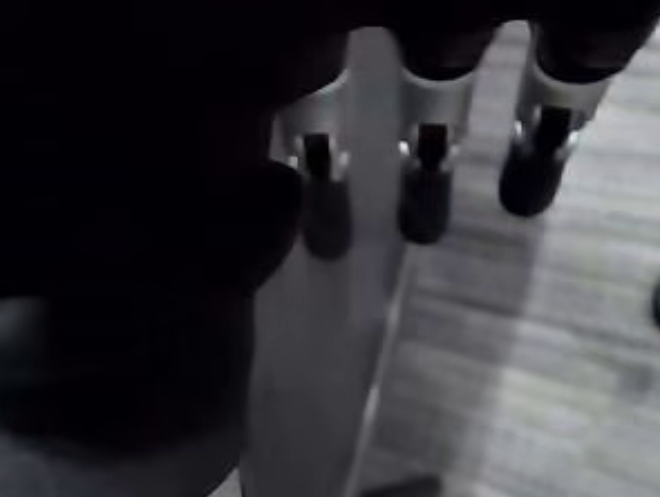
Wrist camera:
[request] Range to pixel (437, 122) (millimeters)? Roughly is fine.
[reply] 155 millimetres
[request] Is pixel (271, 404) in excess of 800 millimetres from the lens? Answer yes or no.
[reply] No
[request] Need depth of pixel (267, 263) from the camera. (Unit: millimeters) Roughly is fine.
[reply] 71 millimetres
